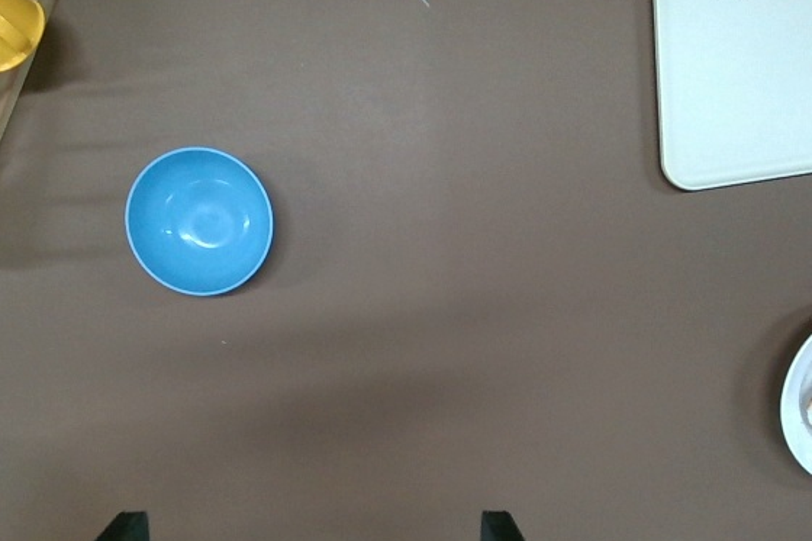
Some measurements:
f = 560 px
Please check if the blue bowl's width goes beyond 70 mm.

Yes.

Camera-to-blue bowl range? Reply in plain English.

Approximately 551 mm.

